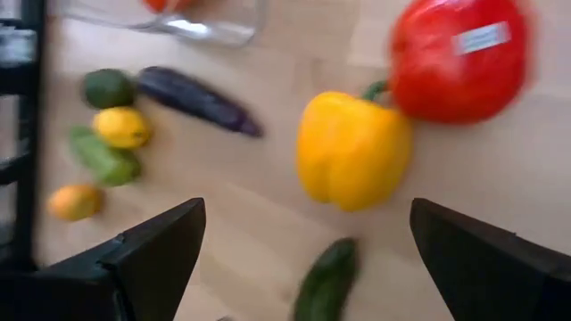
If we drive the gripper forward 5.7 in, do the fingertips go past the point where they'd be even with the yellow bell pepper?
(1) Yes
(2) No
(1)
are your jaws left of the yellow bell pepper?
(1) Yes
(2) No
(1)
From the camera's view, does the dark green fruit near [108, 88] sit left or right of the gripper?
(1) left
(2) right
(1)
